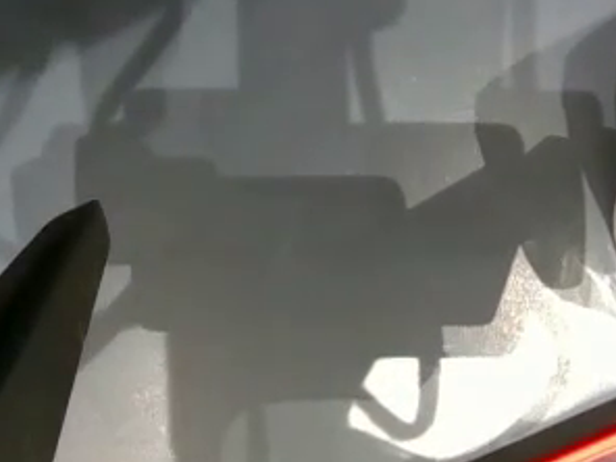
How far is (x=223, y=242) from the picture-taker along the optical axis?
0.524ft

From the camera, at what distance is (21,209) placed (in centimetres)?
16.0

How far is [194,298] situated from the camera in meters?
0.16

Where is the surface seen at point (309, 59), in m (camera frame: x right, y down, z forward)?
(0.000, -0.038, 0.155)

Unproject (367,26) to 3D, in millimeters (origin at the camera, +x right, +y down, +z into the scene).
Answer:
(13, -45, 153)

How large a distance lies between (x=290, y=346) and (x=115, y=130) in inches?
2.54

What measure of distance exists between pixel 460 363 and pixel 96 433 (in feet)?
0.30

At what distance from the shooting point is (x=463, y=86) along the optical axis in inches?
6.06

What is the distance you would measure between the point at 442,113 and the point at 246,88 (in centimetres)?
4.5

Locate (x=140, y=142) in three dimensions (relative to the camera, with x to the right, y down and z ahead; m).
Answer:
(-0.038, -0.020, 0.158)

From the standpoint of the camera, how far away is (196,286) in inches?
6.34

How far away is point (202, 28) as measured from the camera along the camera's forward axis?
15.5cm

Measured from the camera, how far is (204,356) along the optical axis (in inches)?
6.40

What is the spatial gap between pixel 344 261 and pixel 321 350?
2.2 centimetres

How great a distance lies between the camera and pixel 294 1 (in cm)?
15.3

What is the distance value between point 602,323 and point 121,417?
4.70 inches

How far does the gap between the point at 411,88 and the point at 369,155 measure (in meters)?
0.02

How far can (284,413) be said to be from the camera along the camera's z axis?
164mm
